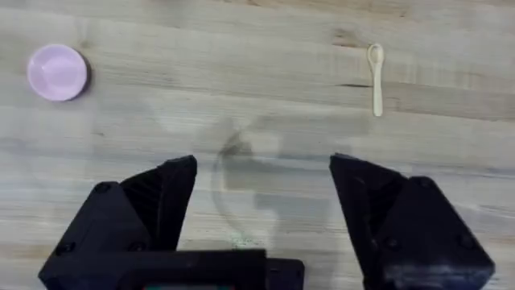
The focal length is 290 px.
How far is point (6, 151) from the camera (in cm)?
41.9
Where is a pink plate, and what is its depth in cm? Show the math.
Location: (55, 72)
Endpoints: (58, 44), (58, 101)
Apparent span = 101 − 44 = 57 px
Actual span ≈ 7.9 cm
Depth = focal length × actual span ÷ apparent span = 290 × 7.9 ÷ 57 = 40.2 cm
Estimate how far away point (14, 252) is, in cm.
42.5
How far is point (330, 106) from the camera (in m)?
0.452
